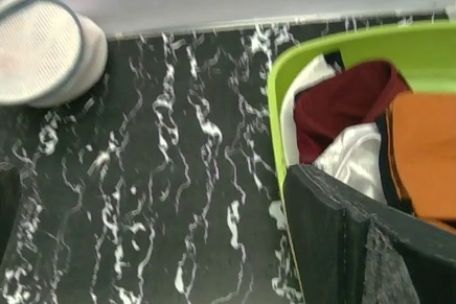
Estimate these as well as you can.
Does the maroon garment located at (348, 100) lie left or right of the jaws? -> right
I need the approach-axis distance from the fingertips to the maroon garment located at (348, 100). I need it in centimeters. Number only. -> 21.1
